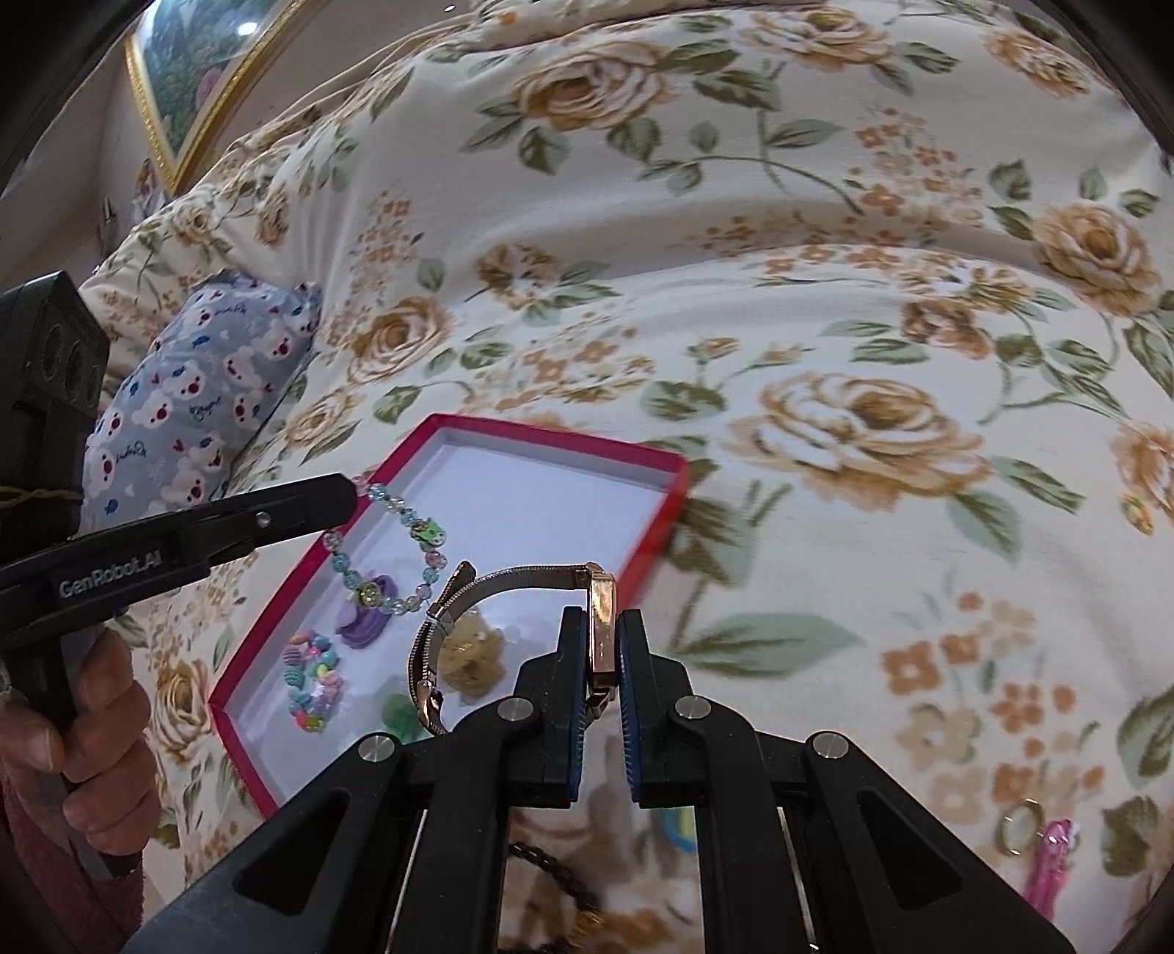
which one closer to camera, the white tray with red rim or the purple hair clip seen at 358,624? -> The purple hair clip
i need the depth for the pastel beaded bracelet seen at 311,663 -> 9.2 inches
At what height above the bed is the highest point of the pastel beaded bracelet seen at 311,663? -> 1.0 inches
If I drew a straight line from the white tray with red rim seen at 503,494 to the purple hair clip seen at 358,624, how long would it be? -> 4.9 inches
